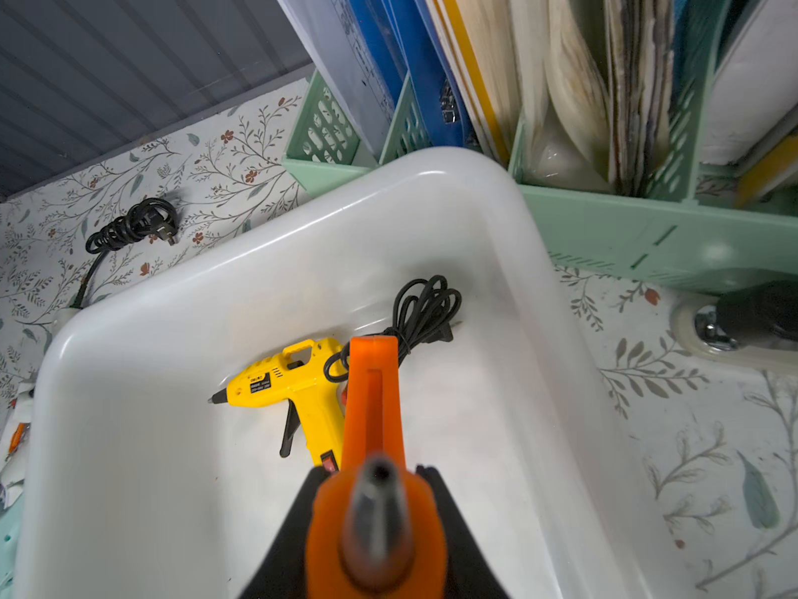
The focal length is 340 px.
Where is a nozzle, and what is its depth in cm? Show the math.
Pixel: (377, 531)
Edges: (343, 528), (409, 519)
Span in the image = √((409 − 343)² + (528 − 519)²) = 67 px
Actual span ≈ 1.2 cm
Distance from the camera = focal length × actual span / span in the image = 340 × 1.2 / 67 = 6.1 cm
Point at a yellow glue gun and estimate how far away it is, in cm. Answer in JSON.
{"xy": [278, 379], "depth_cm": 26.5}
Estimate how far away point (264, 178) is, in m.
0.38
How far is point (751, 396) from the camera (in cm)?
19.8
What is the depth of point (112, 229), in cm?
40.6
